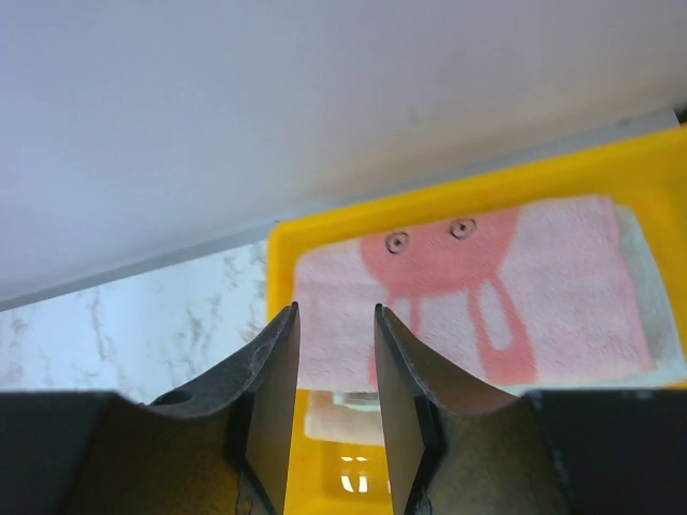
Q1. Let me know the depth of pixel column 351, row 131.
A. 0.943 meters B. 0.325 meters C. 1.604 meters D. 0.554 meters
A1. B.

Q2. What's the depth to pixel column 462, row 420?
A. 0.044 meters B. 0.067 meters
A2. A.

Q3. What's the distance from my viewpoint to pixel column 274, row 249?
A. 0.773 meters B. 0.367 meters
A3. B.

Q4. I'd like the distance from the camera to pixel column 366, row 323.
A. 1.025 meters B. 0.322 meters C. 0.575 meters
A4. B.

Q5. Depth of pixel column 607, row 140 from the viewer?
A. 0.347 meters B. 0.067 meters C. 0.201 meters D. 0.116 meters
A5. A.

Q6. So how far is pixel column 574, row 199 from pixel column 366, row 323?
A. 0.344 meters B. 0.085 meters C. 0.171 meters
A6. C.

